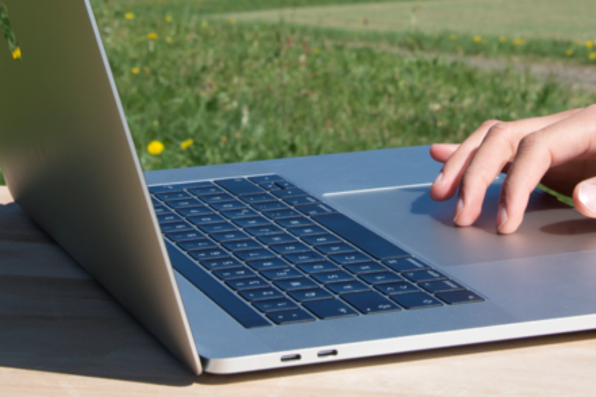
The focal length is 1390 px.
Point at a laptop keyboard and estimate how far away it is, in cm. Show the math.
Pixel: (289, 253)
Opposite edges: (156, 214), (480, 299)
Size in pixels = √((480 - 156)² + (299 - 214)²) = 335 px
Actual size ≈ 15.0 cm
Distance from the camera = focal length × actual size / size in pixels = 1390 × 15.0 / 335 = 62.2 cm
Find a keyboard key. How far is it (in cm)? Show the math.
Pixel: (360, 236)
Opposite edges: (314, 216), (404, 257)
Size in pixels = √((404 - 314)² + (257 - 216)²) = 99 px
Actual size ≈ 4.7 cm
Distance from the camera = focal length × actual size / size in pixels = 1390 × 4.7 / 99 = 66.0 cm
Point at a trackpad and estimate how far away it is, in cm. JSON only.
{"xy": [480, 236], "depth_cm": 67.6}
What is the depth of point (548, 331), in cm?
54.0
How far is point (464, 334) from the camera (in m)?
0.53
